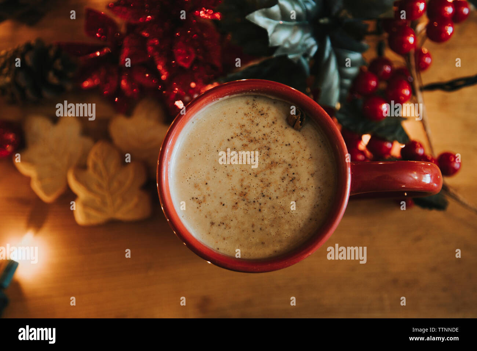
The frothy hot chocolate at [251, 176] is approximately 8 cm in width.
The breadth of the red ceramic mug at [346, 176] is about 8 cm.
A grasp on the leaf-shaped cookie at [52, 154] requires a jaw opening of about 5 cm.
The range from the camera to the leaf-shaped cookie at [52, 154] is 28 cm.
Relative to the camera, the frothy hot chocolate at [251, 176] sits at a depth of 23 cm.
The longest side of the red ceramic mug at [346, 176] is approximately 13 cm.
